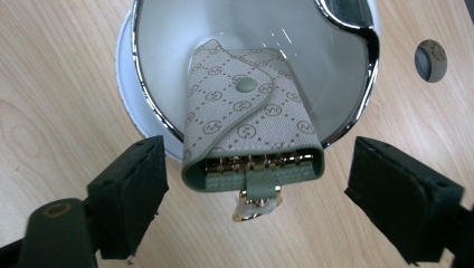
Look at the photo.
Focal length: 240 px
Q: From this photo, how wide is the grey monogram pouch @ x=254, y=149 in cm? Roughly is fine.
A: 6 cm.
